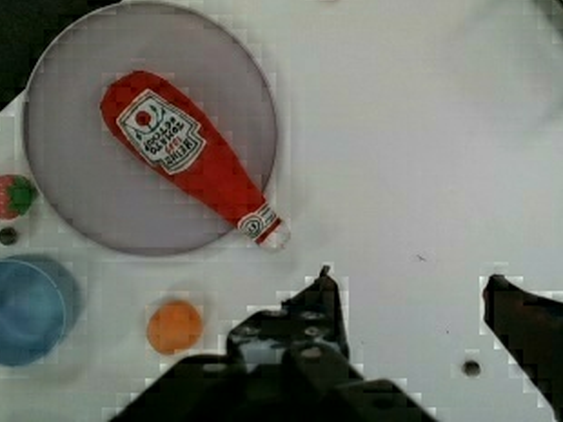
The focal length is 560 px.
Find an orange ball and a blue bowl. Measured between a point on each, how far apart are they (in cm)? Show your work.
Orange ball: pixel (173, 328), depth: about 52.2 cm
Blue bowl: pixel (11, 308), depth: about 53.3 cm
Offset across the image: about 15.6 cm
Depth offset = 53.3 - 52.2 = 1.1 cm
Total distance = sqrt(offset across the image^2 + depth offset^2) = sqrt(15.6^2 + 1.1^2) = 15.6 cm
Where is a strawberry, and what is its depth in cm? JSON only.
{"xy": [0, 197], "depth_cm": 50.9}
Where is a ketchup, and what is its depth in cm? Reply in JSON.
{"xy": [184, 153], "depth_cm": 48.7}
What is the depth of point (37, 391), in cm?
53.8
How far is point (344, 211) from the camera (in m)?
0.545
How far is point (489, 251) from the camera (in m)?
0.542
